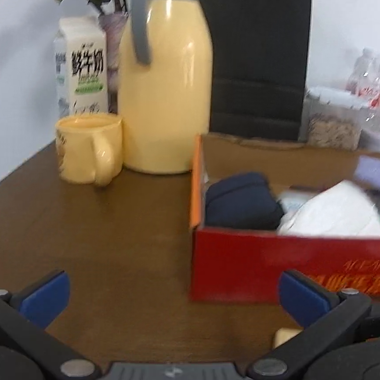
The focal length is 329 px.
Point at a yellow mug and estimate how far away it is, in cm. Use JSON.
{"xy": [87, 149], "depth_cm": 41.1}
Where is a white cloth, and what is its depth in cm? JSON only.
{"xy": [331, 212], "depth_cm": 25.6}
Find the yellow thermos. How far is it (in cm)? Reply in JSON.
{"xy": [166, 74], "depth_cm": 41.3}
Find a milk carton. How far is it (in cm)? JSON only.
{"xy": [80, 67], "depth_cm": 49.8}
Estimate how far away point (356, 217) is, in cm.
25.9
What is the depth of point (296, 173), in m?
0.430
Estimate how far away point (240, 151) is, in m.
0.425
